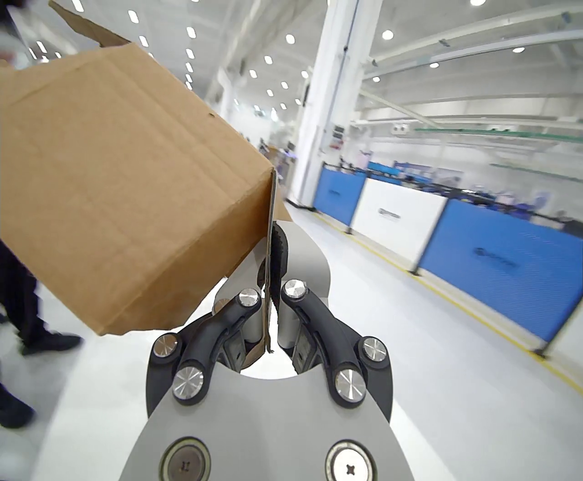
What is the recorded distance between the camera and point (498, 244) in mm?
2061

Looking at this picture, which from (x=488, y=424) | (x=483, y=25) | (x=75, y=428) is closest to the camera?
(x=75, y=428)

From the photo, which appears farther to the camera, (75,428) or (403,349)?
(403,349)

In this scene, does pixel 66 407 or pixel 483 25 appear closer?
pixel 66 407

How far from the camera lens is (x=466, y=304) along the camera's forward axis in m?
2.298

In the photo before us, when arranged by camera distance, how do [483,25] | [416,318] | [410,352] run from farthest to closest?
1. [483,25]
2. [416,318]
3. [410,352]

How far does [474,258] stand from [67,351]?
3.193m

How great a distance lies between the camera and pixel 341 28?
3222mm

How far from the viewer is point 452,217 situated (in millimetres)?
2459

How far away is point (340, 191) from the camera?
13.354ft

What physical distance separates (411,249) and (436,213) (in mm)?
582

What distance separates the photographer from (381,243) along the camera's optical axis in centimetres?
332.2

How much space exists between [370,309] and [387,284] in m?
0.650

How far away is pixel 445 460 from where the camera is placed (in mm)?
897

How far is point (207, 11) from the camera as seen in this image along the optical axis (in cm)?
433.3

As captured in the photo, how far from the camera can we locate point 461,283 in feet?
7.810

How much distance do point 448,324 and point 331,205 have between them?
9.201 feet

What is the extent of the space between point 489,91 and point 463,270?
11.418ft

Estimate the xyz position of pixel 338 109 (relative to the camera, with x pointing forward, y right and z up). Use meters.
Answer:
(3.761, 1.103, 2.267)

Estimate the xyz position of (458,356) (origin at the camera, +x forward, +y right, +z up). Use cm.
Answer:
(156.2, 141.0, -91.3)

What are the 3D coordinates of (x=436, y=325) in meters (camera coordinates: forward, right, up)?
(1.868, 1.443, -0.796)

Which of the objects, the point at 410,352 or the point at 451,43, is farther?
the point at 451,43

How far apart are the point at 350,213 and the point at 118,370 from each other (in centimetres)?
388.9
